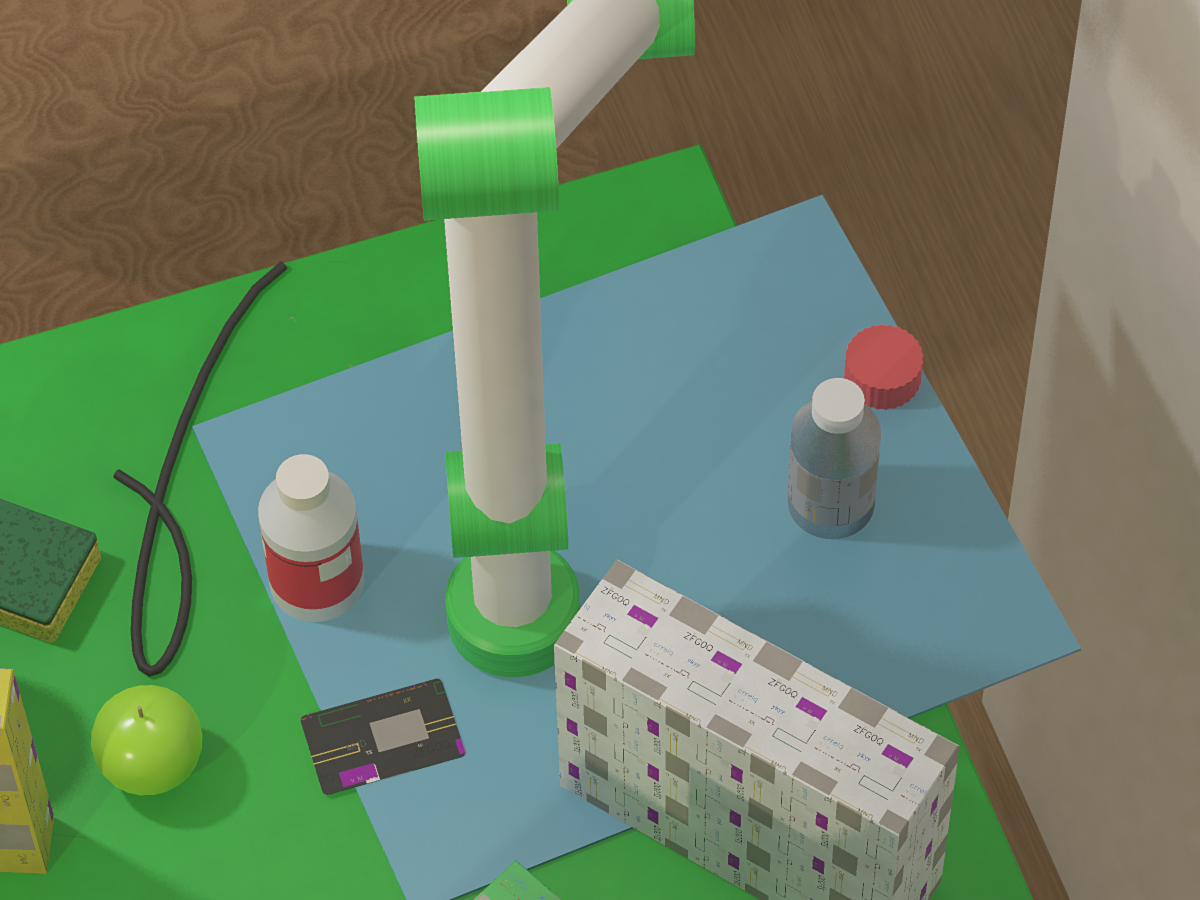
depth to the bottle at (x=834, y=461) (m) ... 2.37
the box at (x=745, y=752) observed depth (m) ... 2.18
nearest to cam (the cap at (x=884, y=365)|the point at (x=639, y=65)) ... cap at (x=884, y=365)
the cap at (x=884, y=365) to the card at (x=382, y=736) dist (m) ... 0.38
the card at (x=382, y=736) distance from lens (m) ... 2.38
